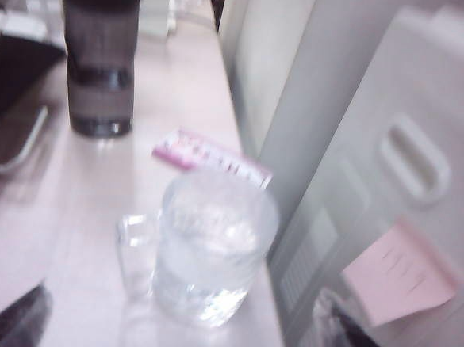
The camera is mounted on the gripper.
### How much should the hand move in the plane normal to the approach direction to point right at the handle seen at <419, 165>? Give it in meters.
Right: 0.17m, then down: 0.07m

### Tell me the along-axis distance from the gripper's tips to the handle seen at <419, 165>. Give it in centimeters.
19cm

